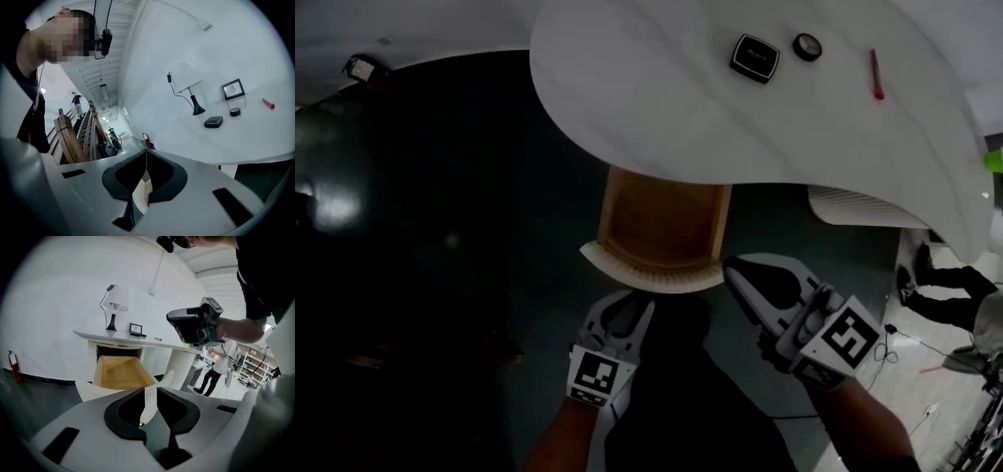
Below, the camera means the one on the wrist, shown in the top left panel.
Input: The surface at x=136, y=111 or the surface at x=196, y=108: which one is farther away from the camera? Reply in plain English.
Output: Probably the surface at x=136, y=111.
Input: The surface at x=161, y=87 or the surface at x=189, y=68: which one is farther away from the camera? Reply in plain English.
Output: Probably the surface at x=161, y=87.
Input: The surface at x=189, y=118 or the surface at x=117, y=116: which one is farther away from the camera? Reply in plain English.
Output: Probably the surface at x=117, y=116.
